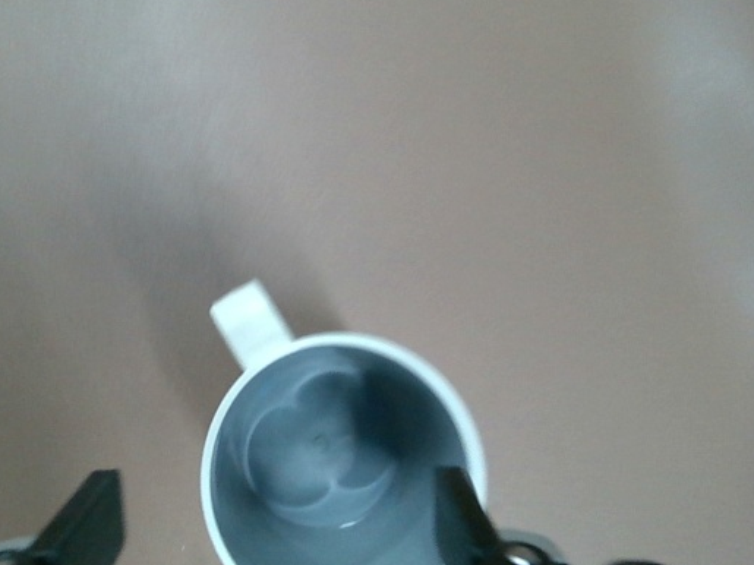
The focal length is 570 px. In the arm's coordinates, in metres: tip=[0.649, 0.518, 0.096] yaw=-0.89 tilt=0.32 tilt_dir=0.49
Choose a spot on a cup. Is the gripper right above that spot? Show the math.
Cup: pixel (334, 428)
Spot straight below the gripper: (279, 447)
Error right in the picture: about 0.025 m
Error up in the picture: about 0.008 m
Picture right, in the arm's axes = (cos(yaw), sin(yaw)) = (cos(-0.89), sin(-0.89)) = (0.629, -0.777)
Picture up, in the arm's axes = (-sin(yaw), cos(yaw)) = (0.777, 0.629)
Move = error right * picture right + error up * picture up = 0.025 * (0.629, -0.777) + 0.008 * (0.777, 0.629) = (0.022, -0.014) m
Target = tip + move = (0.649, 0.518) + (0.022, -0.014) = (0.671, 0.504) m
Length of the move = sqrt(0.022^2 + (-0.014)^2) = 0.026 m
Lined up (within 0.02 m)? 0.026 >= 0.02, so no
